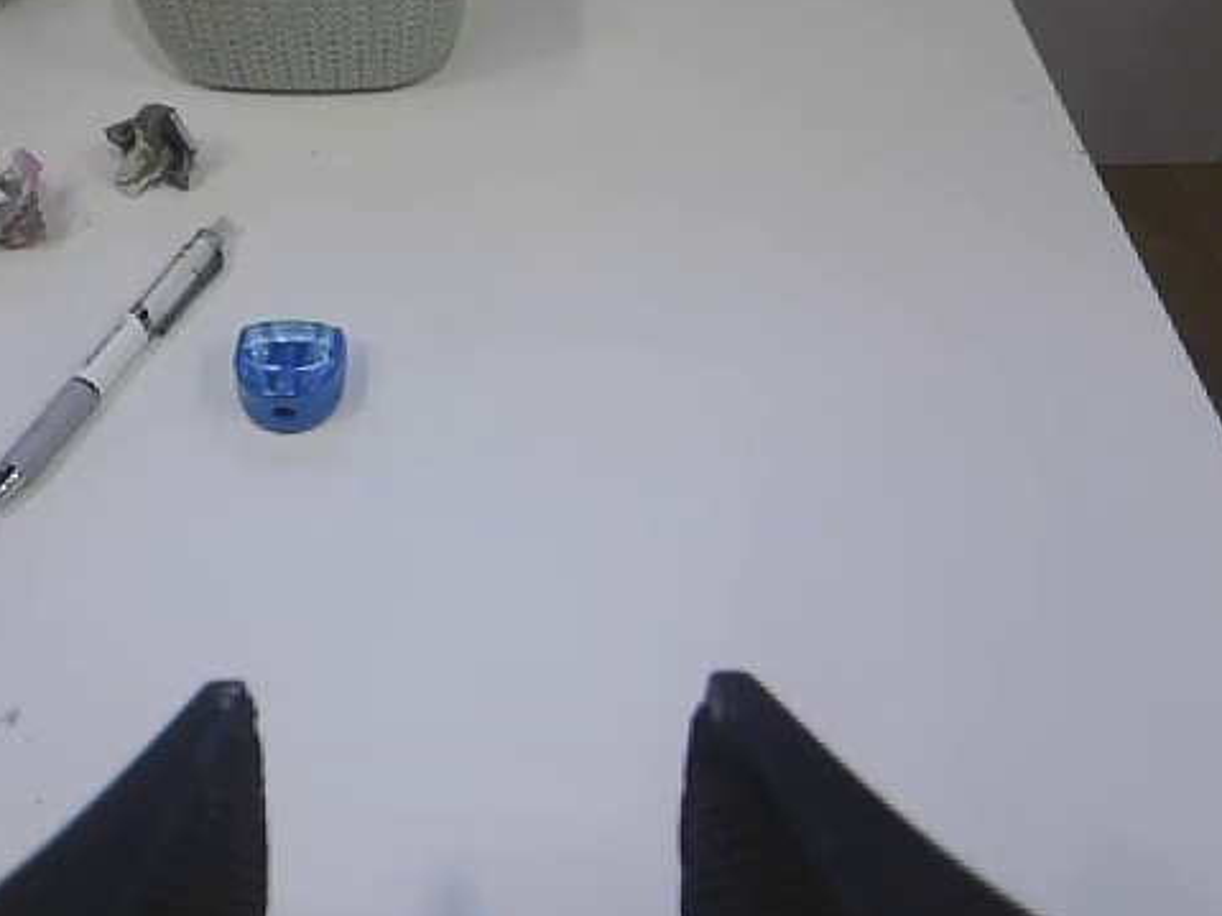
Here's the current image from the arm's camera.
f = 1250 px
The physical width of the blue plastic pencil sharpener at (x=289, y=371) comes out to 36 millimetres.
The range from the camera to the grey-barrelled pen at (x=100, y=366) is 430 millimetres.
